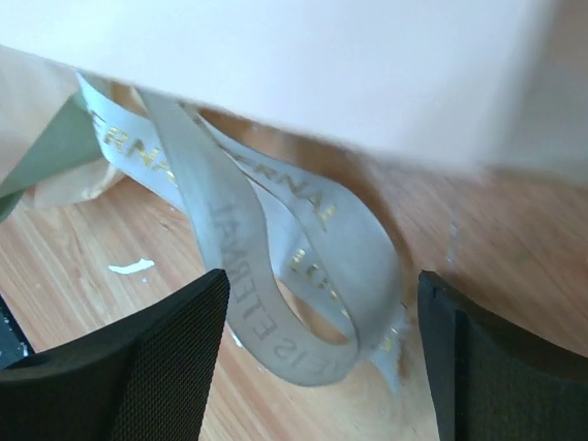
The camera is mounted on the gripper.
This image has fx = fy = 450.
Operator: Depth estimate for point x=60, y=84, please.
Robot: Its depth is about 18.7 cm.
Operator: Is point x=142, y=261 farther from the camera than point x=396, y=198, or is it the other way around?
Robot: Point x=142, y=261 is the more distant one.
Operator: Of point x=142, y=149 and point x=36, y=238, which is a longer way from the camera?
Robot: Point x=36, y=238 is more distant.
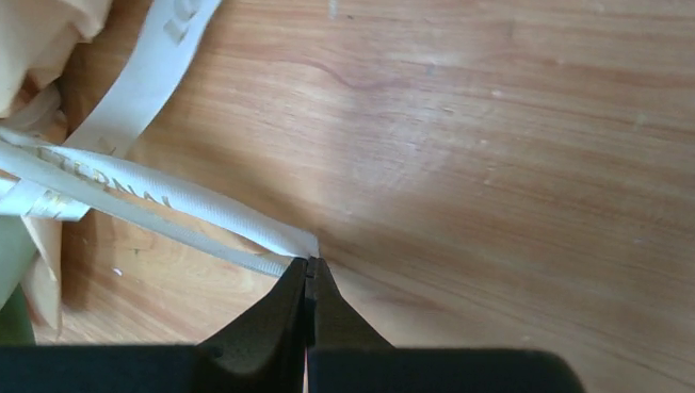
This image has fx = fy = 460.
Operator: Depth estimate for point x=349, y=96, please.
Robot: Its depth is about 13.0 cm.
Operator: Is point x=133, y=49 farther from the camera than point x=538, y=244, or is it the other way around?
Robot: Point x=133, y=49 is the more distant one.
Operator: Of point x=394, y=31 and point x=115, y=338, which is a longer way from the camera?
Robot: Point x=115, y=338 is more distant.
